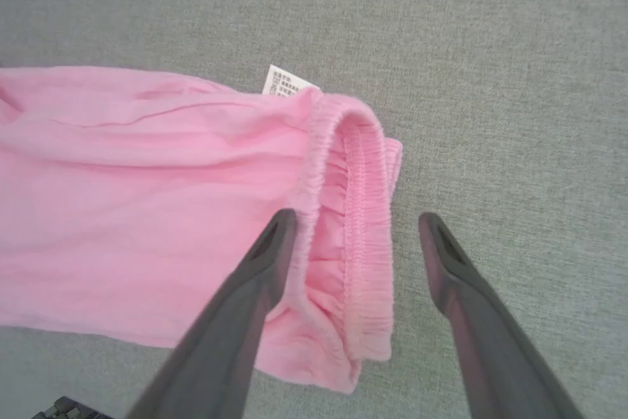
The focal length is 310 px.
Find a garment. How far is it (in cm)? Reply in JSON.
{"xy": [121, 171], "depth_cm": 15.7}
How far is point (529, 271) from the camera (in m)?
0.131
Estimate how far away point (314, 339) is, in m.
0.126
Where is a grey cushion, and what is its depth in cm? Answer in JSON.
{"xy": [551, 75], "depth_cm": 14.0}
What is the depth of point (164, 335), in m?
0.149
